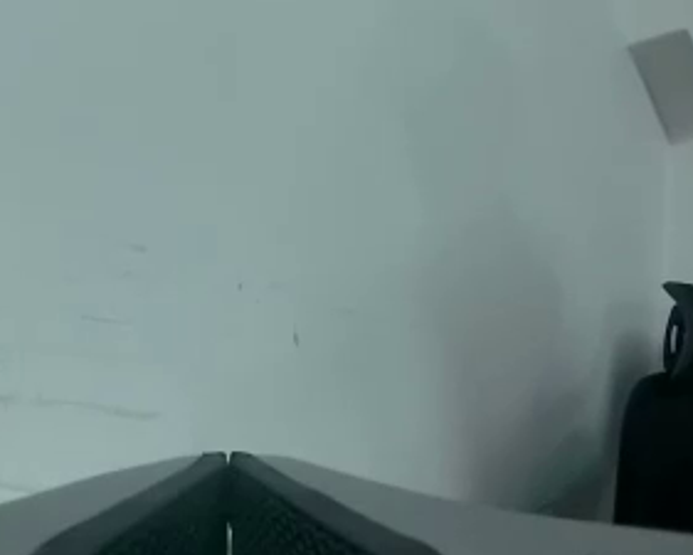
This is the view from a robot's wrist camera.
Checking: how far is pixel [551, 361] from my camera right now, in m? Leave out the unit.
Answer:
0.635
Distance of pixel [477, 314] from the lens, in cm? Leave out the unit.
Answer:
55.6
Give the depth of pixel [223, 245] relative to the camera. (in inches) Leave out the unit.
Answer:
16.0
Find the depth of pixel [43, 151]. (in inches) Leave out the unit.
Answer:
12.3
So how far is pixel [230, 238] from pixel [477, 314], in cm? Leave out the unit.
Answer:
36.4
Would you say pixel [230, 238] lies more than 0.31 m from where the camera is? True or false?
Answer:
true
